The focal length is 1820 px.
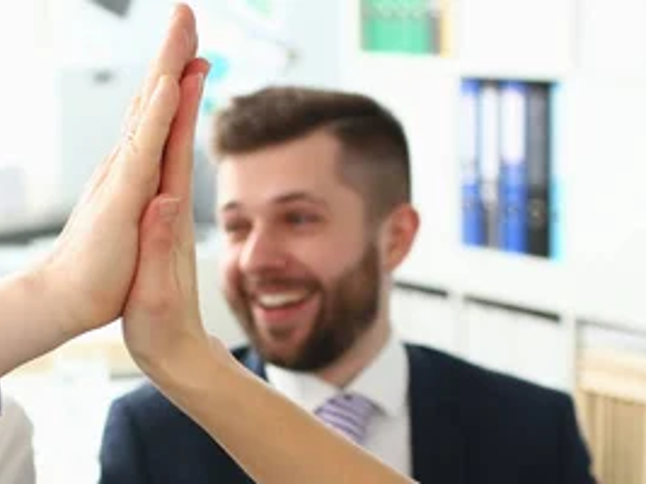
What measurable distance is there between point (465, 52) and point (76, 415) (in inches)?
50.5

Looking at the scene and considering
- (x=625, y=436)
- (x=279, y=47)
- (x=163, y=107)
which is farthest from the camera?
(x=279, y=47)

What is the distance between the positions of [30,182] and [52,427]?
5.77 feet

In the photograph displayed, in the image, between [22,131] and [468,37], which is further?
[22,131]

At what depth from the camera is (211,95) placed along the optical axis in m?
4.72

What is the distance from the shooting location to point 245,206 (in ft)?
7.87

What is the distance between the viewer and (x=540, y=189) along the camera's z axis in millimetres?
3873

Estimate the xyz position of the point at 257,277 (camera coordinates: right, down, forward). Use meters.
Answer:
(-0.09, 0.05, 2.37)

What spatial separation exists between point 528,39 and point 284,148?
160 cm

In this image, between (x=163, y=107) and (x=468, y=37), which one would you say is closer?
(x=163, y=107)

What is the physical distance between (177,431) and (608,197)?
1.75 m

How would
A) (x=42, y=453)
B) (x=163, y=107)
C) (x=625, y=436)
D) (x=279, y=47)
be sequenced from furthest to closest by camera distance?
(x=279, y=47)
(x=625, y=436)
(x=42, y=453)
(x=163, y=107)

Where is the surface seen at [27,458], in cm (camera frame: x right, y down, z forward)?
(-36, 26, 221)

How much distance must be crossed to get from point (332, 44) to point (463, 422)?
7.81ft

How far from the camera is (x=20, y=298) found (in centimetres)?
136

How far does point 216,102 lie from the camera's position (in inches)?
183

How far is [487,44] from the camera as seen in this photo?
4039mm

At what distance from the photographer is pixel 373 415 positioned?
2283 mm

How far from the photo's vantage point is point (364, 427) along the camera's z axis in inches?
89.4

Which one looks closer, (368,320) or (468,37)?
(368,320)

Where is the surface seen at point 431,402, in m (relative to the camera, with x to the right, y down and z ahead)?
(0.14, 0.20, 2.27)

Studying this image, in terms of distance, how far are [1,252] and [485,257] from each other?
1.39m

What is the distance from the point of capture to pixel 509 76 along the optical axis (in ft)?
12.8
